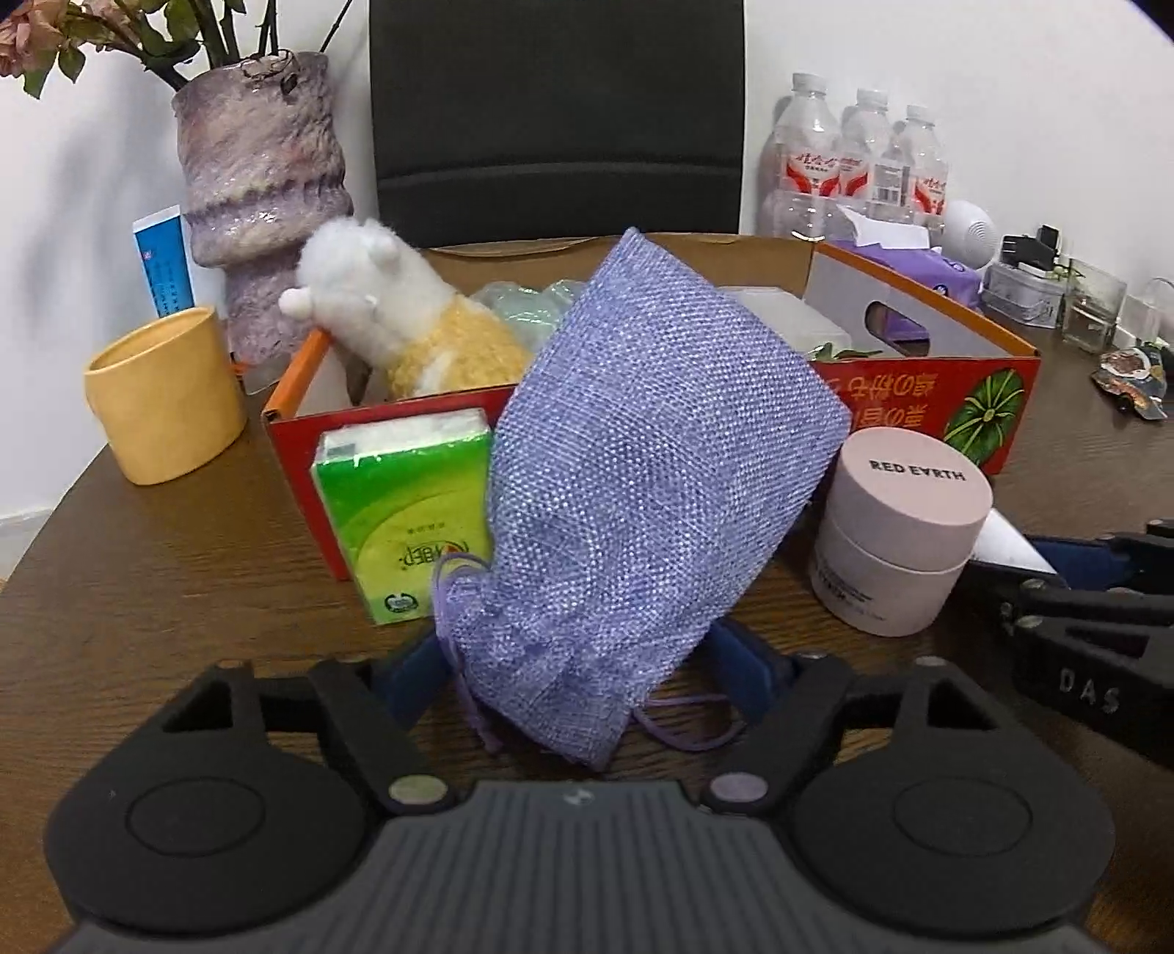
Question: In a nearest-first ordering of the yellow mug and the green tissue pack by distance from the camera, would placing the green tissue pack first be correct or wrong?
Answer: Correct

Question: Which way should the camera turn, left or right, for the red cardboard box at (952, 376) to still be visible after whatever is at the centre of the current view has left the frame?
Answer: Right

Question: Wiping the photo from its left edge toward its right edge, which gets reached sooner, the yellow mug or the green tissue pack?
Answer: The yellow mug

Question: If I drag the green tissue pack straight toward the yellow mug, which way does it move in the image, left or right?
Answer: Left

Question: Sorting objects by depth in ascending order, with depth measured from the camera, which comes first, the green tissue pack or the yellow mug?
Answer: The green tissue pack

Question: If the camera pans right, will the red cardboard box at (952, 376) drift toward the middle of the frame?
Answer: Yes

